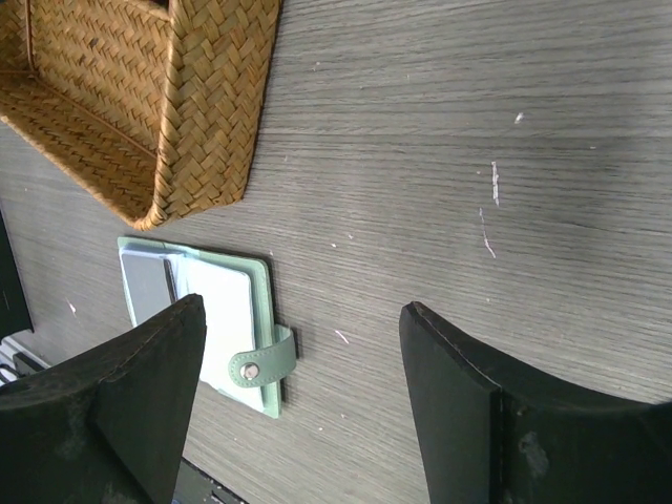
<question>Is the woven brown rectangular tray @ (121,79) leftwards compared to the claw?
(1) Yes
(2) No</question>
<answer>(1) Yes</answer>
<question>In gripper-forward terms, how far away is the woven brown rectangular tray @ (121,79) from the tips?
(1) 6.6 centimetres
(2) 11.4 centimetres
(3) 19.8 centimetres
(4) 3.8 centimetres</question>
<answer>(3) 19.8 centimetres</answer>
